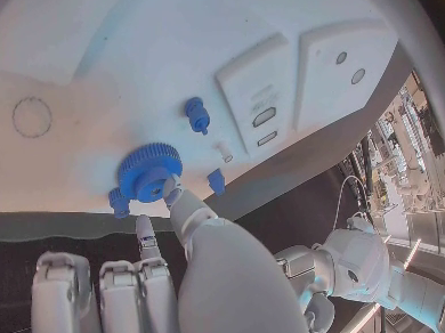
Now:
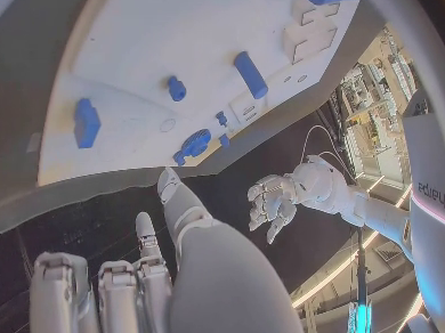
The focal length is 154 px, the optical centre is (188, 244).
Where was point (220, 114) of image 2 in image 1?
[193, 103]
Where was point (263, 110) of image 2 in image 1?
[287, 131]
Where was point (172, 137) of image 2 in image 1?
[72, 153]
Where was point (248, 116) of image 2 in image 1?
[261, 136]
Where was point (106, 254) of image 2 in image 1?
hidden
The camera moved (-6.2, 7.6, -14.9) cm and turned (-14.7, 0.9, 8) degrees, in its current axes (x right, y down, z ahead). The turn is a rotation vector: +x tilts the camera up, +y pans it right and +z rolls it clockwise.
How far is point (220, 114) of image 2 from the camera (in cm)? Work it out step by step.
Match in image 1: (193, 103)
Lens distortion: too large to triangulate
Depth ≈ 21.3 cm
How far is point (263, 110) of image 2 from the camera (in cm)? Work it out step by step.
Match in image 1: (287, 131)
Lens distortion: too large to triangulate
Depth ≈ 25.7 cm
